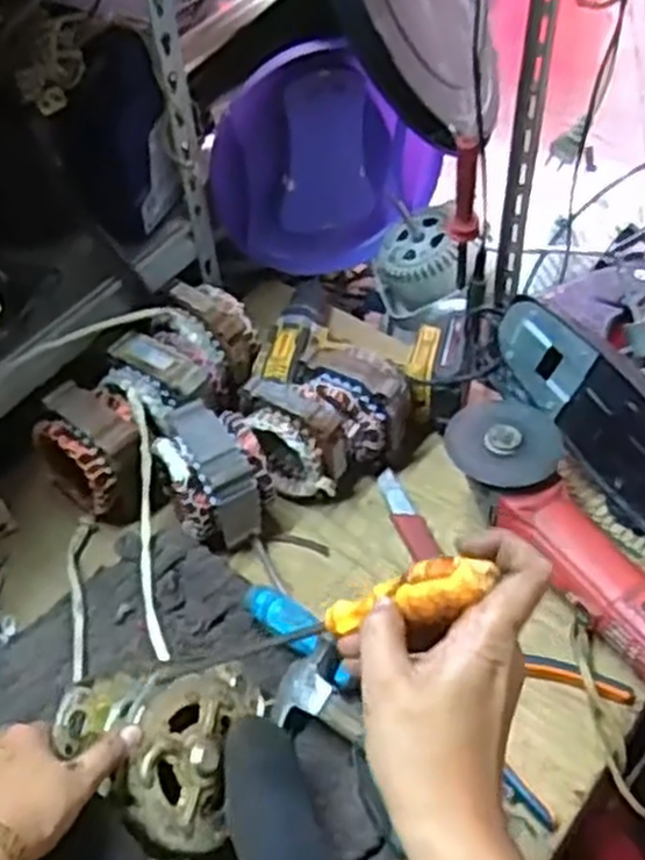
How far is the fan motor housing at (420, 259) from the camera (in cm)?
108.7
